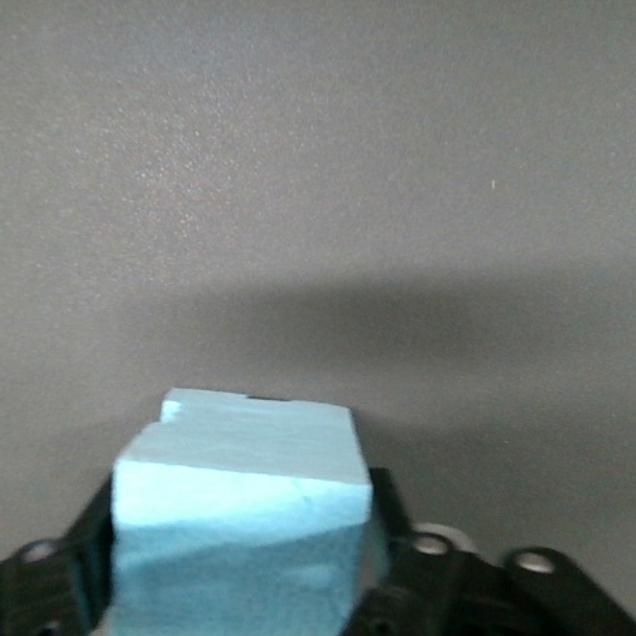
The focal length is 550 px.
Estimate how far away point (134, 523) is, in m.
0.118
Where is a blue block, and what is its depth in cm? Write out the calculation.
Location: (243, 493)
Edge pixels: (114, 515), (365, 523)
Size in the image = √((365 - 114)² + (523 - 515)²) = 251 px
Actual size ≈ 5.5 cm
Depth = focal length × actual size / size in the image = 550 × 5.5 / 251 = 12.1 cm
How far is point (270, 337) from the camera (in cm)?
17.5
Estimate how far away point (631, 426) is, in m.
0.177
